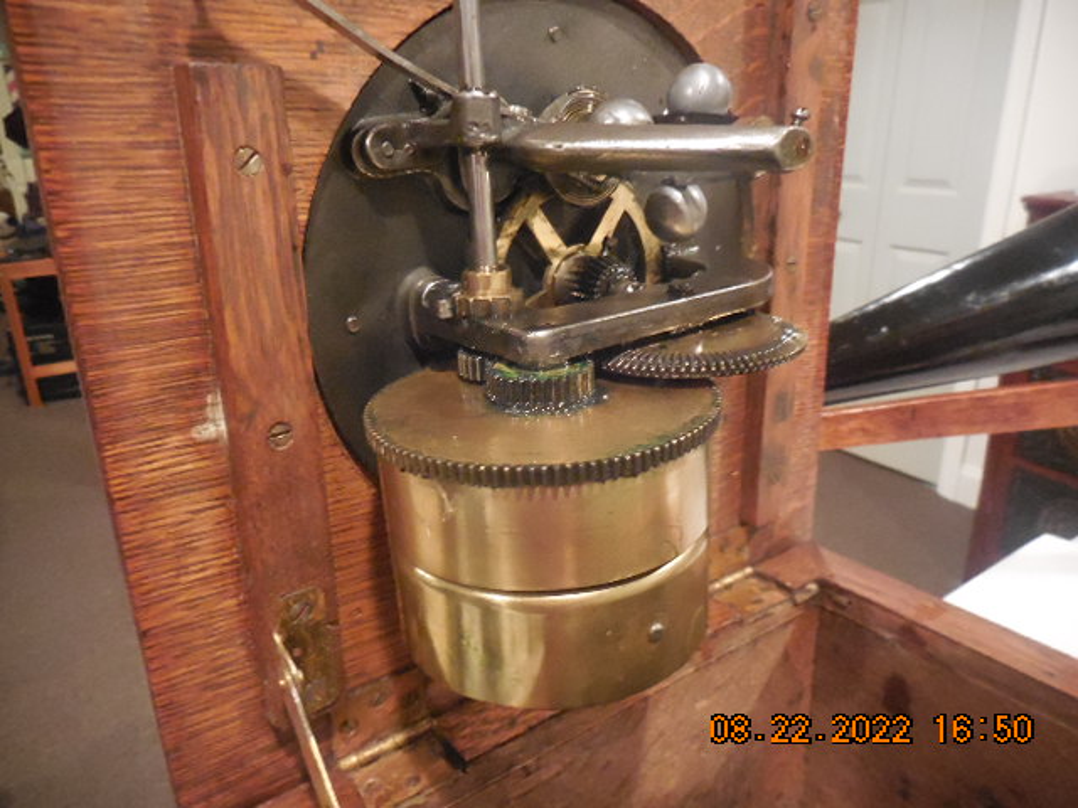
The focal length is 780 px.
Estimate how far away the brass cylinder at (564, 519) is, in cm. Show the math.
Endpoints: (364, 418), (720, 418)
Physical span: about 9.6 cm
Span in the image = 720 - 364 = 356 px
Depth = focal length * physical span / span in the image = 780 * 9.6 / 356 = 21.0 cm
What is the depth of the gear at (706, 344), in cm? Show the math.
Endpoints: (611, 374), (791, 323)
Physical span: about 5.5 cm
Span in the image = sqrt((791 - 611)^2 + (374 - 323)^2) = 187 px
Depth = focal length * physical span / span in the image = 780 * 5.5 / 187 = 22.9 cm
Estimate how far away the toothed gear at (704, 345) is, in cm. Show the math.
Endpoints: (611, 375), (791, 324)
Physical span: about 5.5 cm
Span in the image = sqrt((791 - 611)^2 + (375 - 324)^2) = 187 px
Depth = focal length * physical span / span in the image = 780 * 5.5 / 187 = 22.9 cm
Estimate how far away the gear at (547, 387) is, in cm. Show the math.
Endpoints: (483, 388), (597, 387)
Physical span: about 2.9 cm
Span in the image = sqrt((597 - 483)^2 + (388 - 387)^2) = 114 px
Depth = focal length * physical span / span in the image = 780 * 2.9 / 114 = 19.8 cm
